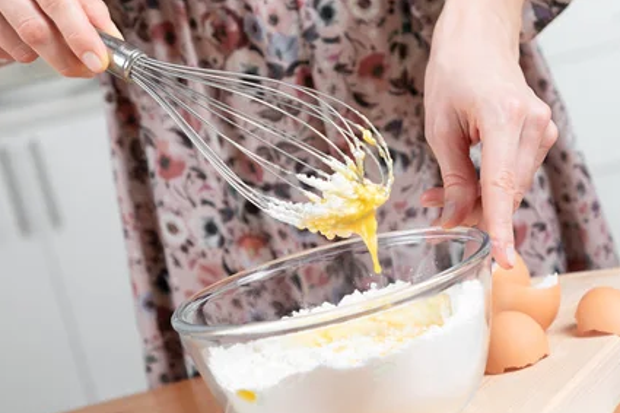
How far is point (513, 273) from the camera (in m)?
0.951
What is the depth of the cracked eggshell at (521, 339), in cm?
84.5
